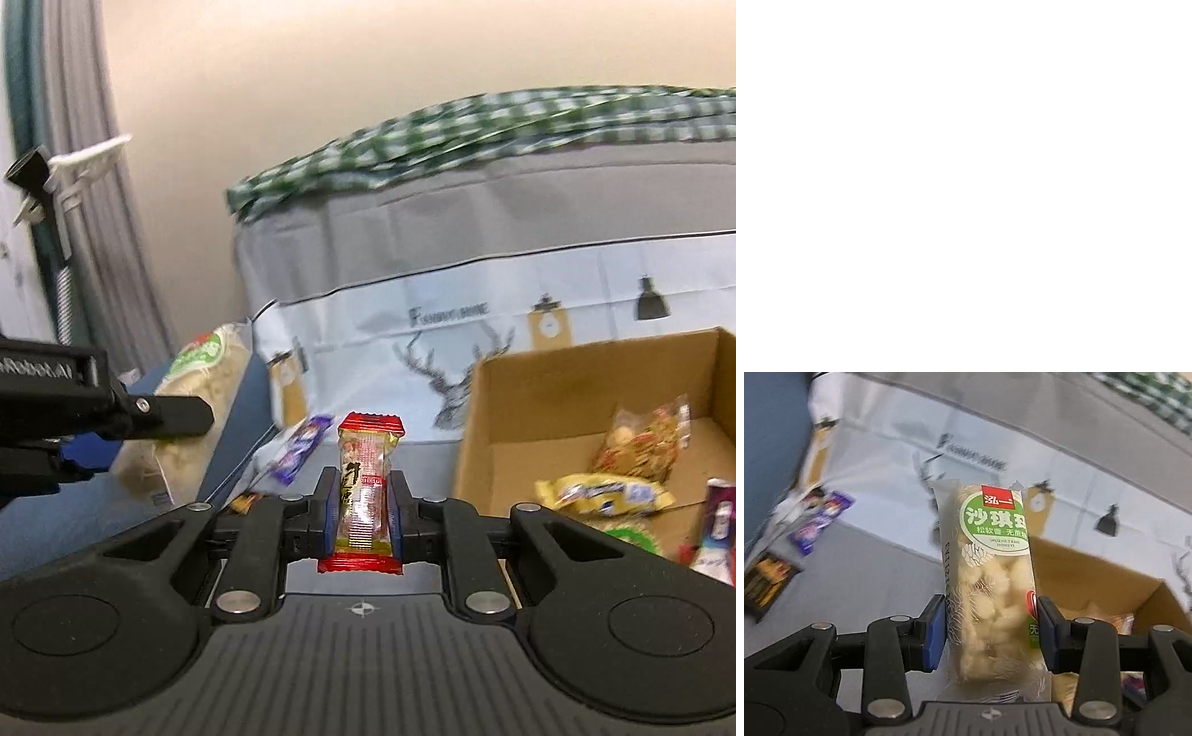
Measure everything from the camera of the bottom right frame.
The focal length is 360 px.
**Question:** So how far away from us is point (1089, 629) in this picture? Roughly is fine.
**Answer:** Approx. 4in.

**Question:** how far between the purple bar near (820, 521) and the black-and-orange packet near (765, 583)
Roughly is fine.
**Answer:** Approx. 6in.

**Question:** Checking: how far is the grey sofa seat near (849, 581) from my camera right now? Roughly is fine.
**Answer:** Approx. 18in.

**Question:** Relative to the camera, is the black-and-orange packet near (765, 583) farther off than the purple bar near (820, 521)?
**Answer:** No.

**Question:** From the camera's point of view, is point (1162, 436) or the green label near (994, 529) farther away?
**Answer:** Point (1162, 436).

